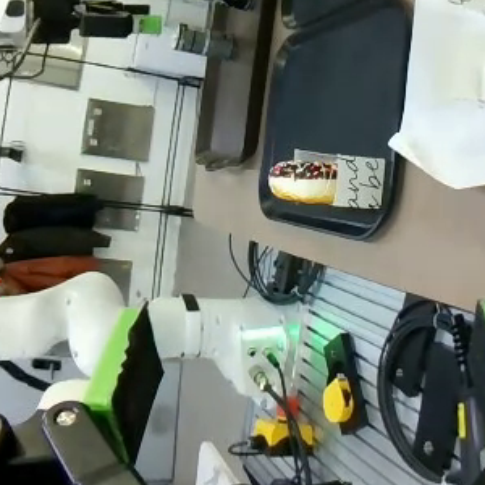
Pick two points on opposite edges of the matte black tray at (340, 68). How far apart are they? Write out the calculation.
Real size: about 26.3 cm
Edges: (324, 230), (347, 10)
Size in the image = sqrt((347 - 324)^2 + (230 - 10)^2) = 221 px
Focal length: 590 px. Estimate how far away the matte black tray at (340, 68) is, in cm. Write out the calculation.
Distance from the camera = focal length * real size / size in the image = 590 * 26.3 / 221 = 70.2 cm
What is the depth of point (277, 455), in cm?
90.1
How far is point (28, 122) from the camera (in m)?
4.01
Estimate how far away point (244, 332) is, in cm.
101.3
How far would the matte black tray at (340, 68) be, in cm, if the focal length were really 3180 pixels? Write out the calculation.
Distance from the camera = focal length * real size / size in the image = 3180 * 26.3 / 221 = 378.4 cm
